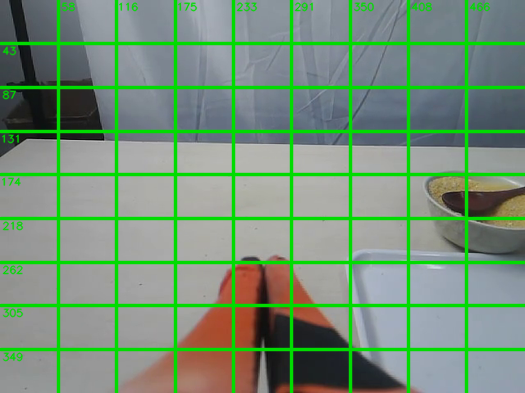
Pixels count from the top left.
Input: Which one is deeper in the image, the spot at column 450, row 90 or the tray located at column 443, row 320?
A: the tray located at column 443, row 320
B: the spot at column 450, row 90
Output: B
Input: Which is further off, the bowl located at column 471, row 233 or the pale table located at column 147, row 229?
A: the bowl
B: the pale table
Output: B
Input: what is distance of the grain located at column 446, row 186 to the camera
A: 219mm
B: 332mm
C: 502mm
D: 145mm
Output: C
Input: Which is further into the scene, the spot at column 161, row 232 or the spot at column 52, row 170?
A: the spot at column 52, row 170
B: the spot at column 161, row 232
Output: A
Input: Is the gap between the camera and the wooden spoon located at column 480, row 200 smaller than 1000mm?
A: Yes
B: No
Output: A
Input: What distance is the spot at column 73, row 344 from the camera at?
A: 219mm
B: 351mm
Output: B
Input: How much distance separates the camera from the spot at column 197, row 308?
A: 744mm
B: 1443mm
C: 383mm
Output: C
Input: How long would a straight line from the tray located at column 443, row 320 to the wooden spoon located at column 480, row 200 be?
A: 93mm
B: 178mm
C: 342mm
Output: B
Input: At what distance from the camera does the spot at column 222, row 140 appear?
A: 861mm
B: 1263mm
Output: A
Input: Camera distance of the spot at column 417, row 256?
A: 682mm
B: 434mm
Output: B
